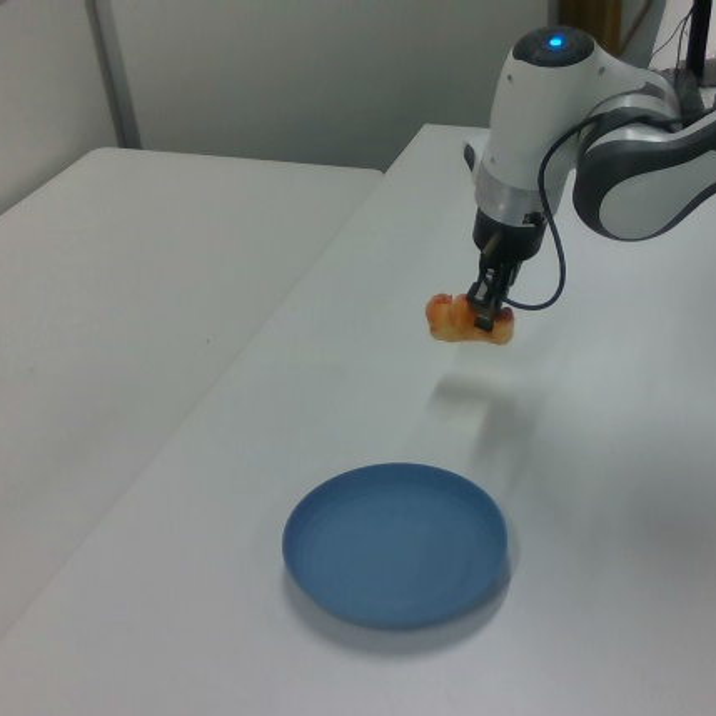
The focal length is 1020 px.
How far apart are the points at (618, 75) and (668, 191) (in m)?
0.13
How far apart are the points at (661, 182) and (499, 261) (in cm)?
23.2
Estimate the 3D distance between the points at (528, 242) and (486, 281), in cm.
6.3
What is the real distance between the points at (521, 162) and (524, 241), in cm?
10.2
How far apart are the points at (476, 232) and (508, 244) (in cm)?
4.0
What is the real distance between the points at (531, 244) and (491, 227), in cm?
4.7
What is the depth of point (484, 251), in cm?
106.8
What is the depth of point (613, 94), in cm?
92.8
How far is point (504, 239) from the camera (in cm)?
104.5
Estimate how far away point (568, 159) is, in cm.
98.2
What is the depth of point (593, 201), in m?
0.90
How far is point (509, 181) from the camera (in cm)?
98.3
